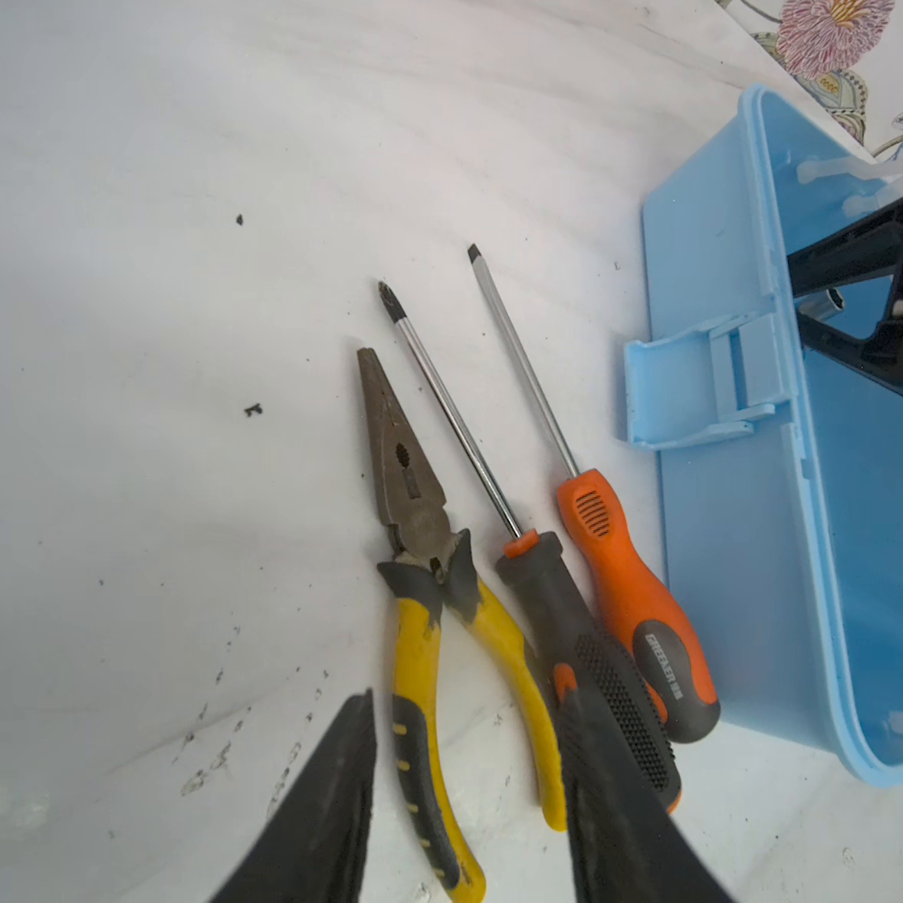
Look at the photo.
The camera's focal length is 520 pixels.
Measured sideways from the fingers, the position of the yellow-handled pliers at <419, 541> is 1.5 cm to the left.
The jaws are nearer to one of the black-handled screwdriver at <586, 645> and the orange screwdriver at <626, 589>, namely the black-handled screwdriver.
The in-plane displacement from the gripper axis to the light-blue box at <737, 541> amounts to 10.6 cm to the right and 3.9 cm down.
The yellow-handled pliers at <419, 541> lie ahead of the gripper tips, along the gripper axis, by 7.4 cm.
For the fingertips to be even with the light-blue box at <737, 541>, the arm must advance 9.9 cm.
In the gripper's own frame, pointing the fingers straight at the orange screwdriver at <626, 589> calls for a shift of 6.0 cm to the right and 5.0 cm down.
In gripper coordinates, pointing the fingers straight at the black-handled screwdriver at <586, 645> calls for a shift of 4.1 cm to the right and 5.2 cm down.
